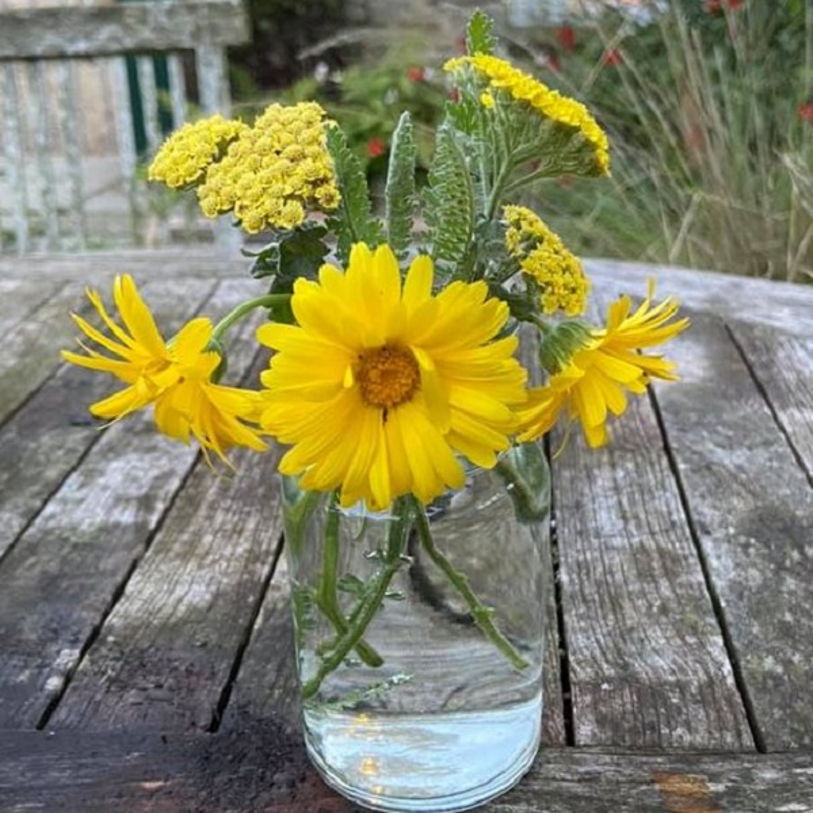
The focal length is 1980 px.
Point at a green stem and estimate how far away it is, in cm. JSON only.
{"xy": [370, 598], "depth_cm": 67.3}
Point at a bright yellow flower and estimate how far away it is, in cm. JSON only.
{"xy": [390, 380], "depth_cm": 59.3}
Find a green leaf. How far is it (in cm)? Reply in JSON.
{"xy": [449, 202], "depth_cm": 63.3}
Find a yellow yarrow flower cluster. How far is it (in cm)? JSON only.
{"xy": [538, 100], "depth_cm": 60.3}
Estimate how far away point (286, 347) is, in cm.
58.1
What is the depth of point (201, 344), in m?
0.619
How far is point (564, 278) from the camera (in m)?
0.628
